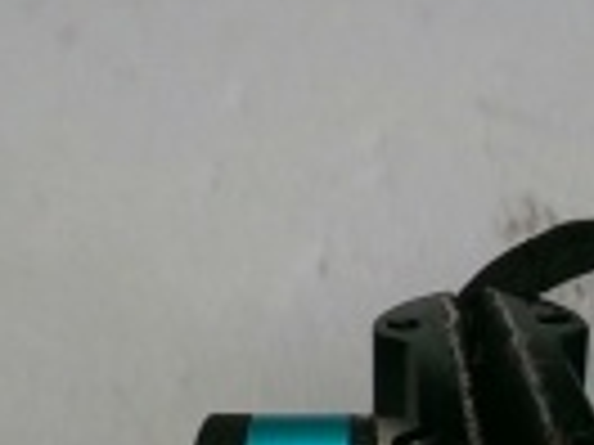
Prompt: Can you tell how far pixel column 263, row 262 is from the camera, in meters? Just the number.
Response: 0.156

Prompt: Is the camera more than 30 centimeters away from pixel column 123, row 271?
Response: nope

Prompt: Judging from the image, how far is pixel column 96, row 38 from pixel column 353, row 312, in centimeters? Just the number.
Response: 8.5

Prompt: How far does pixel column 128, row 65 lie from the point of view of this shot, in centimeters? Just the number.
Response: 19.2

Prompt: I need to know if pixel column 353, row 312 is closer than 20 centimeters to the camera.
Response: yep

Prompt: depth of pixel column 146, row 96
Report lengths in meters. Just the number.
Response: 0.185

